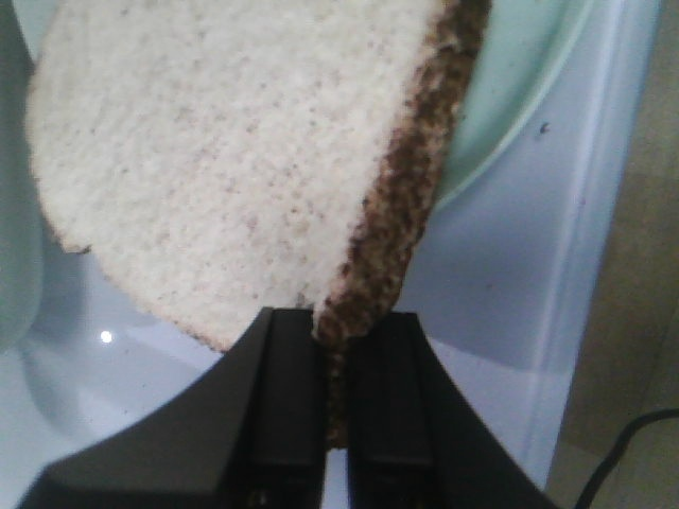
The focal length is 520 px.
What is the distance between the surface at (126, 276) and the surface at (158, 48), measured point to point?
Around 7.0 centimeters.
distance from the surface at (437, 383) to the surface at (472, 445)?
Around 1.6 centimeters.
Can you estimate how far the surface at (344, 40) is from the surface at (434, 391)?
Around 7.9 centimeters.
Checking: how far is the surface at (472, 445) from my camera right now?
Around 7.4 centimeters.
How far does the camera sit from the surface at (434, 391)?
Around 8.7 centimeters.
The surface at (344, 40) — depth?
Around 12.0 centimeters.
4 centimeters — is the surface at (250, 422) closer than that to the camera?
No.
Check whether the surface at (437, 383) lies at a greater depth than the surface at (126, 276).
No.
